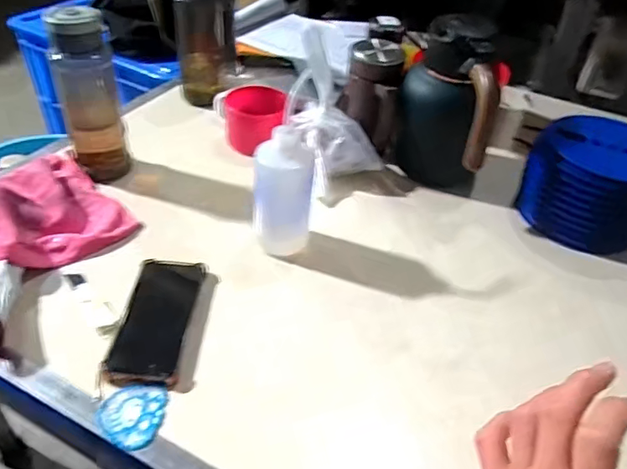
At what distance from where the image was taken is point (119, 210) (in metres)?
0.691

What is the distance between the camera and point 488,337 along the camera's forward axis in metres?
0.577

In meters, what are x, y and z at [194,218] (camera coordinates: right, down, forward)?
(-0.161, -0.022, 0.694)

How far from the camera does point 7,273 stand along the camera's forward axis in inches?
21.91

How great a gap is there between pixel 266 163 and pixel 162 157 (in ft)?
0.981

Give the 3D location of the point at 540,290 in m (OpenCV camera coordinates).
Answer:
(0.286, 0.070, 0.650)

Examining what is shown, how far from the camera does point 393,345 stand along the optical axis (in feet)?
1.878

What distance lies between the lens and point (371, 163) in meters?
0.792

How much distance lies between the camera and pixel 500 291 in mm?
651

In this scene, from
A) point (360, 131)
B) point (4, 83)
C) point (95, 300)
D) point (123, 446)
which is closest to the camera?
point (123, 446)

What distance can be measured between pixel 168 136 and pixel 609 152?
2.181 ft

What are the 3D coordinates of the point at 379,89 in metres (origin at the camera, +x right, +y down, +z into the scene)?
(0.096, -0.212, 0.750)

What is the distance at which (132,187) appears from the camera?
765 millimetres

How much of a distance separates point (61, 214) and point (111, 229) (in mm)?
60

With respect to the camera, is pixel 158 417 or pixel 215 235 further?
pixel 215 235

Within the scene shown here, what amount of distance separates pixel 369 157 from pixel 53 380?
1.672ft

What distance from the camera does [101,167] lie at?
0.747m

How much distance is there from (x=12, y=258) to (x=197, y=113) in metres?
0.430

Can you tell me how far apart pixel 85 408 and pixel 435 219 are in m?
0.512

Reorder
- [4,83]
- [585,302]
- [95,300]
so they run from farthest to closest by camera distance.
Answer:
1. [4,83]
2. [585,302]
3. [95,300]

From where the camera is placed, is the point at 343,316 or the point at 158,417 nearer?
the point at 158,417

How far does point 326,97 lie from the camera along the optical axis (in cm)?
75.9

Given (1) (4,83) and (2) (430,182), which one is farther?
(1) (4,83)
